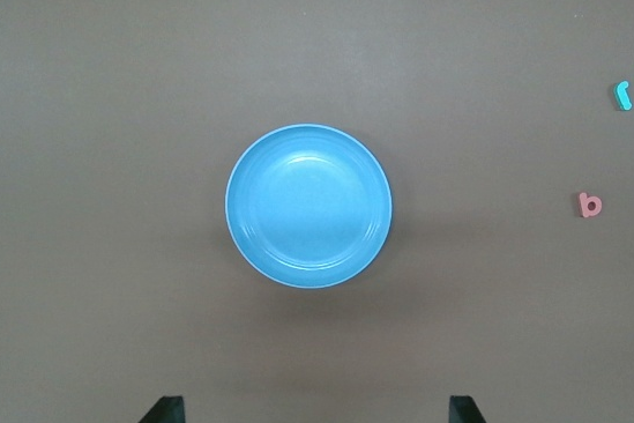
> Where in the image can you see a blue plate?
(310,205)
